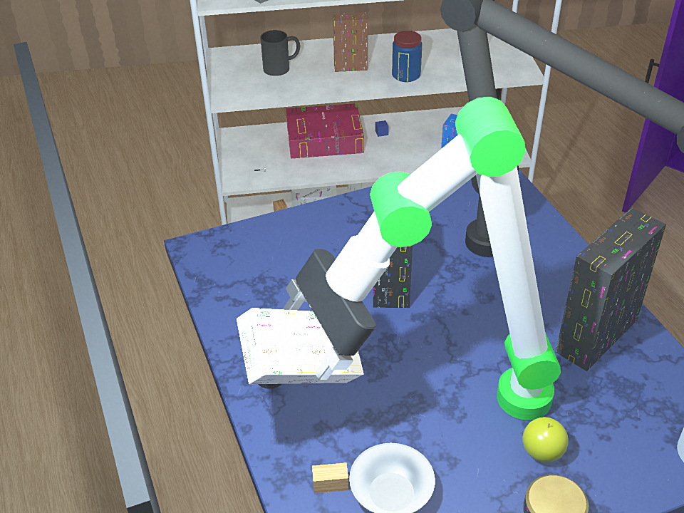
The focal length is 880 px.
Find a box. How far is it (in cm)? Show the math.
Pixel: (287, 348)
Edges: (299, 311), (299, 382)
Size in pixels = 382 - 311 = 71 px
Real size ≈ 9.9 cm
Depth = focal length · real size / size in pixels = 880 · 9.9 / 71 = 122.7 cm
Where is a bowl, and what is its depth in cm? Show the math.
Pixel: (392, 479)
Edges: (349, 478), (434, 478)
Size in pixels = 434 - 349 = 85 px
Real size ≈ 11.9 cm
Depth = focal length · real size / size in pixels = 880 · 11.9 / 85 = 123.2 cm
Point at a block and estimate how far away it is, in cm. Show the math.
Pixel: (330, 477)
Edges: (312, 479), (347, 476)
Size in pixels = √((347 - 312)² + (479 - 476)²) = 35 px
Real size ≈ 4.9 cm
Depth = focal length · real size / size in pixels = 880 · 4.9 / 35 = 123.2 cm
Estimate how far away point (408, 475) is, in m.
1.267
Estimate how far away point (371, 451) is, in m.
1.267
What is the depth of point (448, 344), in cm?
146.1
